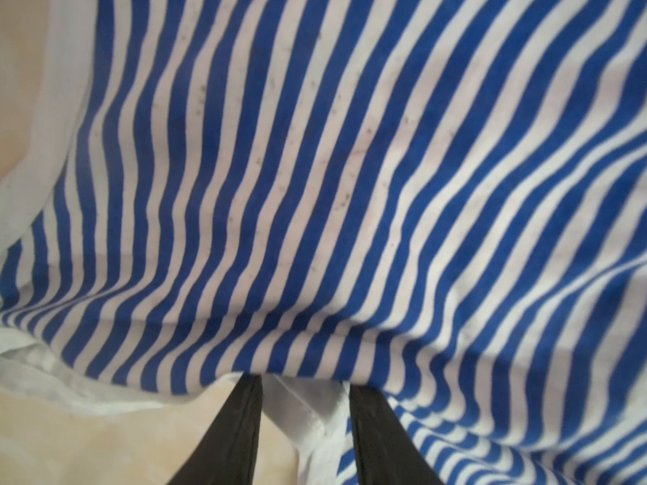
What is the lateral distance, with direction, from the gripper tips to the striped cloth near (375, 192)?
right: 0.8 in
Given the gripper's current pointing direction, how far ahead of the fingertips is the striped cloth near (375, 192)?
~0.4 in
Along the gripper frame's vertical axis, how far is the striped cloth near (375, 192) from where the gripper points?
up: 2.5 in
